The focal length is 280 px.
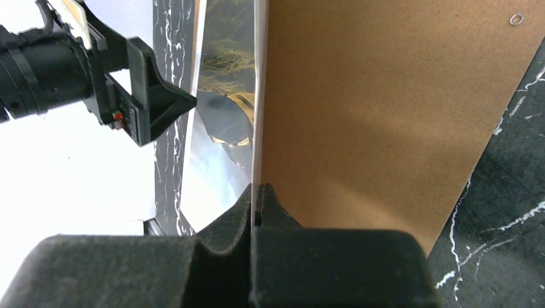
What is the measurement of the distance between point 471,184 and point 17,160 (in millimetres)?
561

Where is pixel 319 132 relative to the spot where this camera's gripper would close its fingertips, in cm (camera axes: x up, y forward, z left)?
(3.5, 5.1, -4.1)

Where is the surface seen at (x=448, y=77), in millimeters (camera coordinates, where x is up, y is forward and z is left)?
(39, 135, -86)

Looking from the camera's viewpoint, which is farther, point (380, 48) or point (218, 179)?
point (218, 179)

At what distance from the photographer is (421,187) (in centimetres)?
15.1

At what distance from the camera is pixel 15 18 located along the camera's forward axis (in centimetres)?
36.1

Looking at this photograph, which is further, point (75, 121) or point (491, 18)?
point (75, 121)

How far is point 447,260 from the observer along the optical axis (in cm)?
15.0

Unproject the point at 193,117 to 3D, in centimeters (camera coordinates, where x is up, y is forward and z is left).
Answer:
(5.0, 35.4, 10.1)

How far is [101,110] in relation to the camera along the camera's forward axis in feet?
0.797

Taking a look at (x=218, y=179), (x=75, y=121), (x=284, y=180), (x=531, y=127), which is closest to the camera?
(x=531, y=127)

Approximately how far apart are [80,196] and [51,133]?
124mm

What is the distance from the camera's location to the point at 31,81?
19.9cm

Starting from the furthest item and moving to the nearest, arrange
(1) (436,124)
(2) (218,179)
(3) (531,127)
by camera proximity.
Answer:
(2) (218,179) → (1) (436,124) → (3) (531,127)

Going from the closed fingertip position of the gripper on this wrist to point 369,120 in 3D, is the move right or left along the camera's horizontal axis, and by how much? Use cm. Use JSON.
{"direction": "right", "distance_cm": 6.7}

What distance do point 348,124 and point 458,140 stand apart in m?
0.064

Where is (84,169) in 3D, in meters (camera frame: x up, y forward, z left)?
(-0.021, 0.479, 0.327)

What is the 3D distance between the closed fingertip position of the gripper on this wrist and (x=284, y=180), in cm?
9.0

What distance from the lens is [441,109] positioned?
13.8cm

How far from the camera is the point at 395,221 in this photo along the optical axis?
0.166 metres

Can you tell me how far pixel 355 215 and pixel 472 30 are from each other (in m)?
0.121

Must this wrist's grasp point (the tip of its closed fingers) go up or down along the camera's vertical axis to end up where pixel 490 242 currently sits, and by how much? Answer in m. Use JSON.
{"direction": "down", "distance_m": 0.024}

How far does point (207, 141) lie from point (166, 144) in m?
0.149

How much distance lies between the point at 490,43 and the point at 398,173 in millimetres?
75

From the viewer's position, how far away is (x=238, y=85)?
0.883 ft

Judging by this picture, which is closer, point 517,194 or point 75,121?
point 517,194

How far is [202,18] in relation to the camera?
30.3 cm
